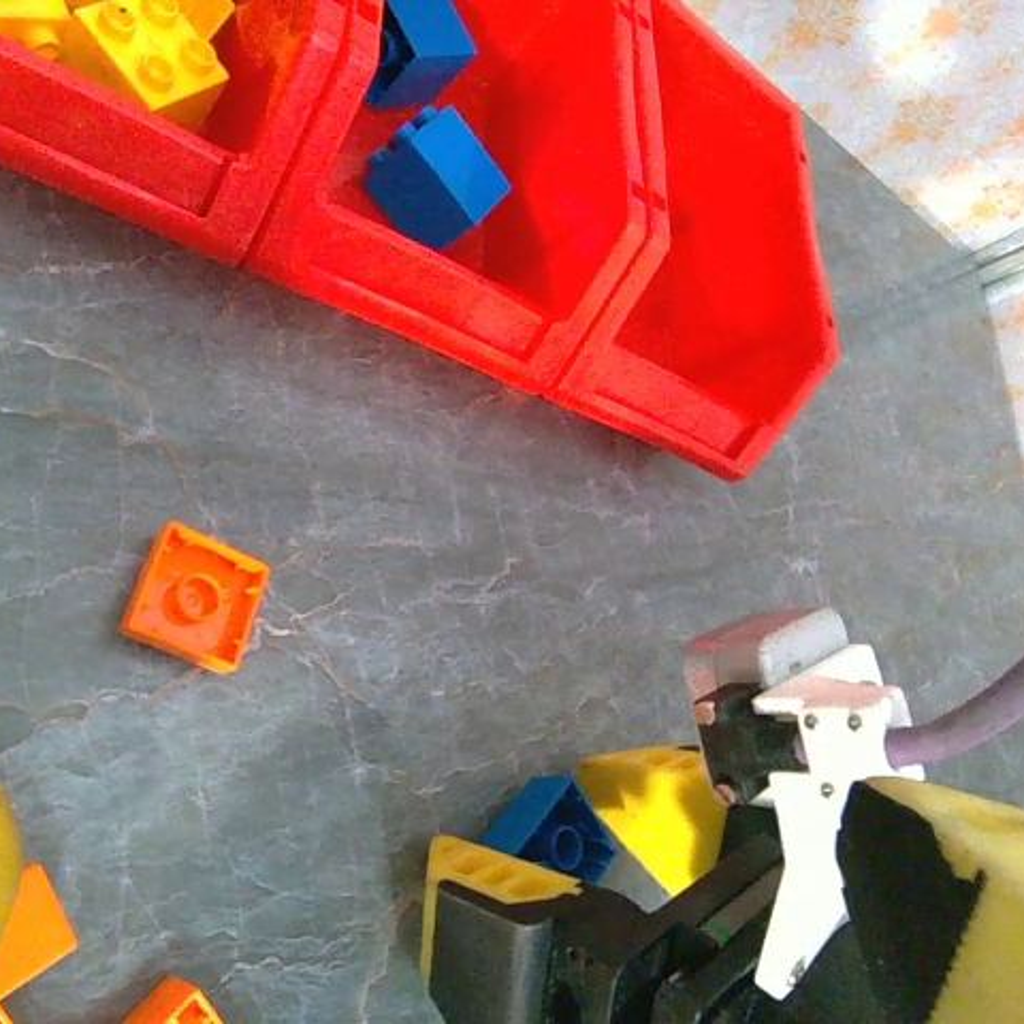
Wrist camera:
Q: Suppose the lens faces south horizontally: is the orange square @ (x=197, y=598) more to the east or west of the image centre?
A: east
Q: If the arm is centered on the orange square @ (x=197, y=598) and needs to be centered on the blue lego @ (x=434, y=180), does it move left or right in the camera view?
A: right
